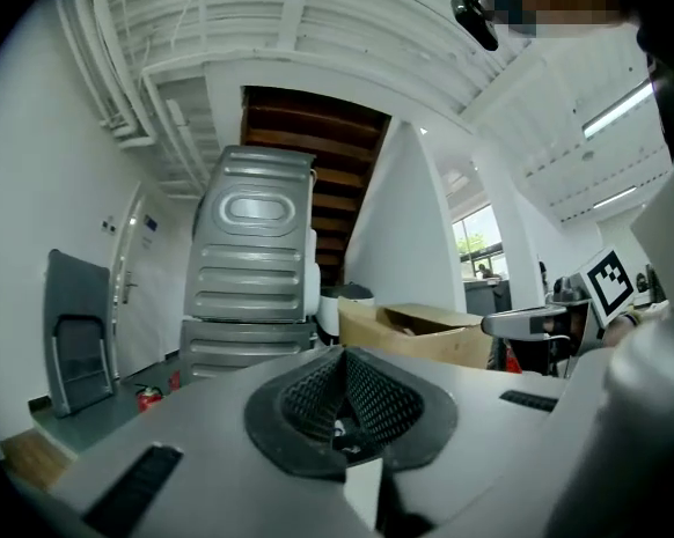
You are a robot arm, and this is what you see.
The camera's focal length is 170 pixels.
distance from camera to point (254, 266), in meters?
0.648

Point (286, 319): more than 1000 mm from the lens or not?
no

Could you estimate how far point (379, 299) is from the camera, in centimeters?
165.3

